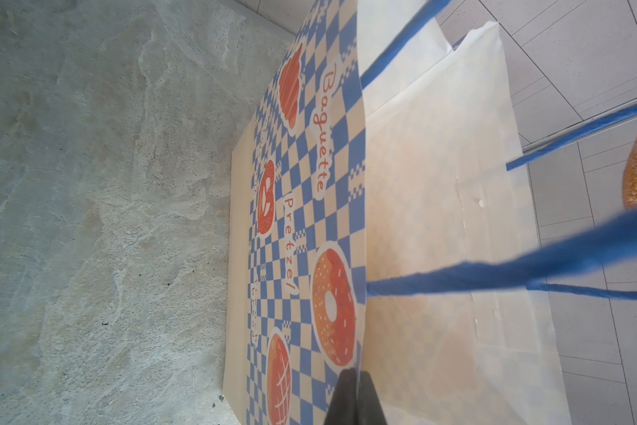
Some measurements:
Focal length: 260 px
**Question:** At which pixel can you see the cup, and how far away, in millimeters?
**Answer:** no cup visible

**Question:** Where in the image can you see the paper bag?
**Answer:** <313, 190>

